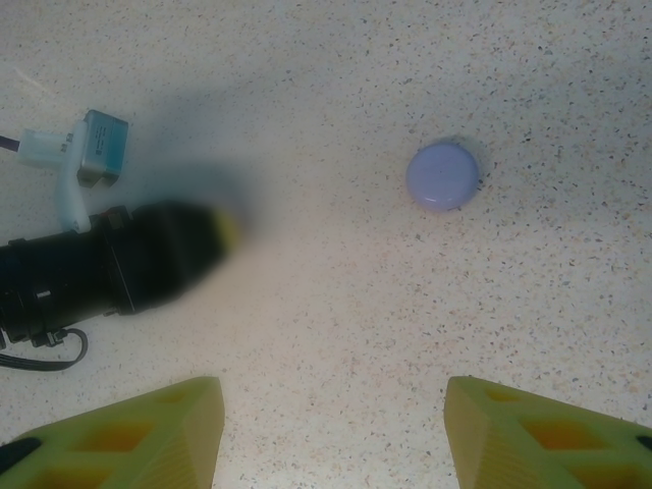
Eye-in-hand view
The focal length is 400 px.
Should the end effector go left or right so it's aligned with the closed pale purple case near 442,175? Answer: right
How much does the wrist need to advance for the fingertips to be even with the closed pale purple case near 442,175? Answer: 198 millimeters
